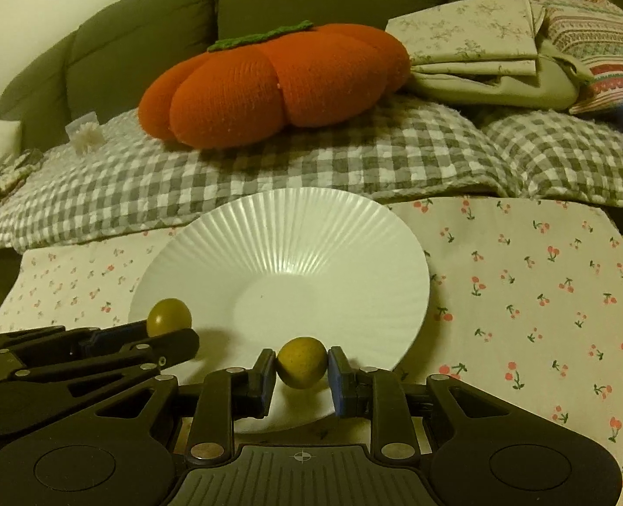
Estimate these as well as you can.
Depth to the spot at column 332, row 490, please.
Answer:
Around 1.7 in.
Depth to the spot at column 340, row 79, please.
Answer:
Around 11.3 in.
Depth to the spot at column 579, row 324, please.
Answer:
Around 7.0 in.
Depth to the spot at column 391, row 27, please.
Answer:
Around 20.8 in.
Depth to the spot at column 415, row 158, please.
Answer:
Around 12.1 in.
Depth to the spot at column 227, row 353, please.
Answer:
Around 8.3 in.
